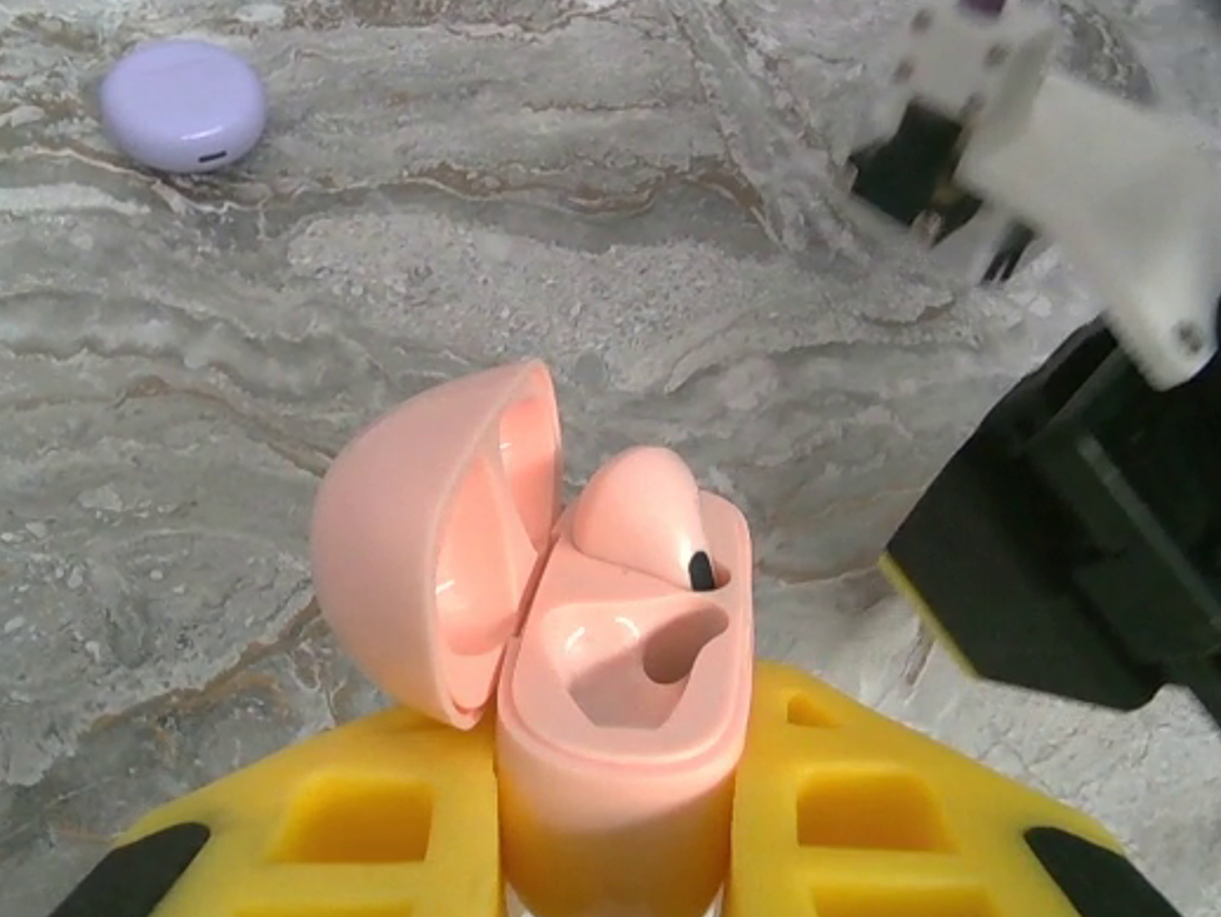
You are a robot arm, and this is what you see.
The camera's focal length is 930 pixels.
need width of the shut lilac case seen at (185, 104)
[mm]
A gripper closing on the shut lilac case seen at (185, 104) needs an opening of about 49 mm.
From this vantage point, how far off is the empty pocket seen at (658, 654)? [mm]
Along the camera's viewing axis, the empty pocket seen at (658, 654) is 82 mm out.
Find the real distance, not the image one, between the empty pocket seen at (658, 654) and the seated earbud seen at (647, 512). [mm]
The vector from the empty pocket seen at (658, 654) to the seated earbud seen at (647, 512) has a length of 13 mm.
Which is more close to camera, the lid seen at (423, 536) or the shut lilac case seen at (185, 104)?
Weighing the lid seen at (423, 536) against the shut lilac case seen at (185, 104) for camera distance, the nearer is the lid.
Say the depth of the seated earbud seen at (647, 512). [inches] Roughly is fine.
The seated earbud seen at (647, 512) appears at a camera distance of 3 in.
